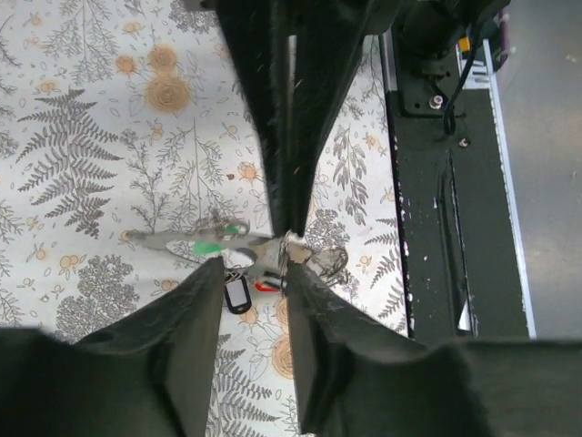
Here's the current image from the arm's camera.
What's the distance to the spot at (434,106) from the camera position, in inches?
approx. 17.2 inches
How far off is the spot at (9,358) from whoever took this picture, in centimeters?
approx. 3.2 centimeters
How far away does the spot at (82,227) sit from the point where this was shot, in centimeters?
approx. 35.5 centimeters
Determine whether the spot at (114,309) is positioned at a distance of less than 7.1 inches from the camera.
no
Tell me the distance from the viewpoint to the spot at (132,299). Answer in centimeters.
approx. 34.9 centimeters
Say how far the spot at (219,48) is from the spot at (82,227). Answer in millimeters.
approx. 236 millimeters
